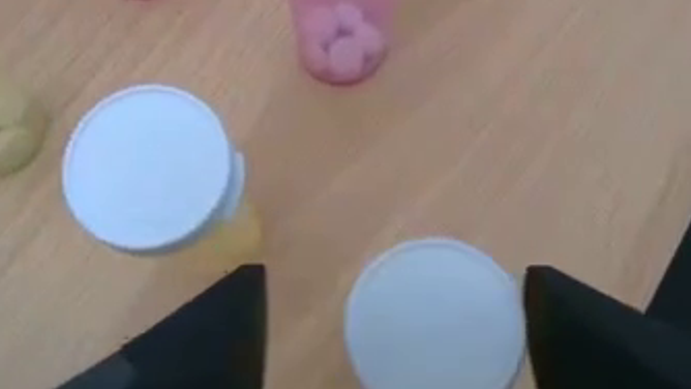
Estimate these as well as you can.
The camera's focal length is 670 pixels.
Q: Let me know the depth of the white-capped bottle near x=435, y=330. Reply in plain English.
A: Depth: 3.9 inches.
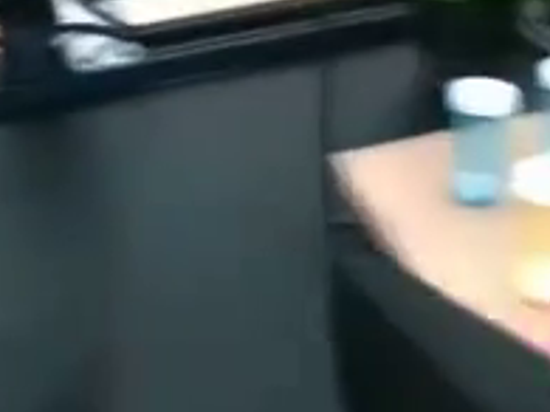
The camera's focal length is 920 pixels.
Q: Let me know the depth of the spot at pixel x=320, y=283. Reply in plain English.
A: Depth: 19.7 inches.
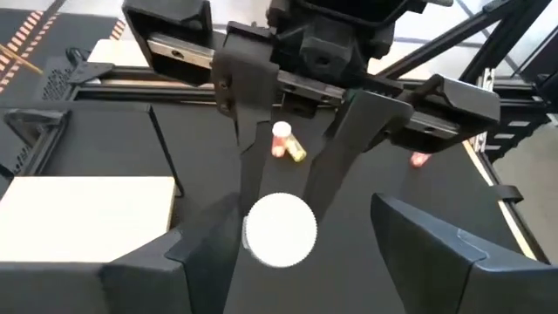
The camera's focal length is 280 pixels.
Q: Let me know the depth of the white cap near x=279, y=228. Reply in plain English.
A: Depth: 4.2 inches.
